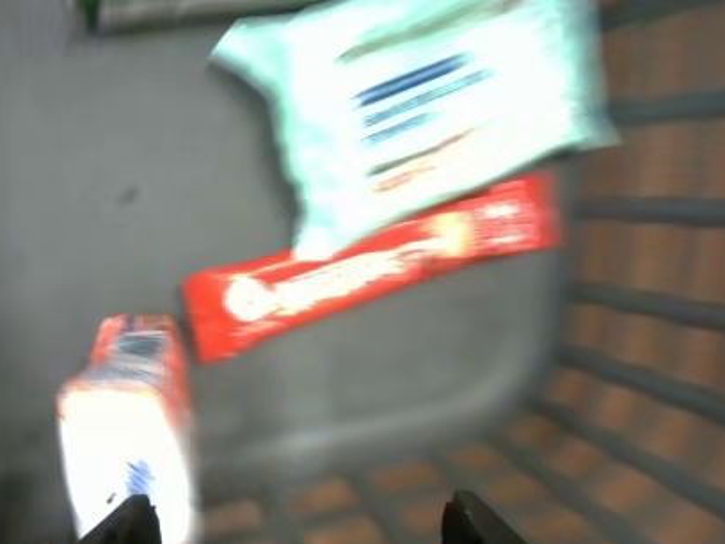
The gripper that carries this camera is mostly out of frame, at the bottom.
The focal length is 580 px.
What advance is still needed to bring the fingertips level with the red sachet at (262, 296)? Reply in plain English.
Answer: Along where the gripper points, the separation between its tips and the red sachet at (262, 296) is 120mm.
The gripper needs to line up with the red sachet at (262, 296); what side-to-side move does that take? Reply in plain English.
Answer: The horizontal offset in the image from the tool tip to the red sachet at (262, 296) is 16mm left.
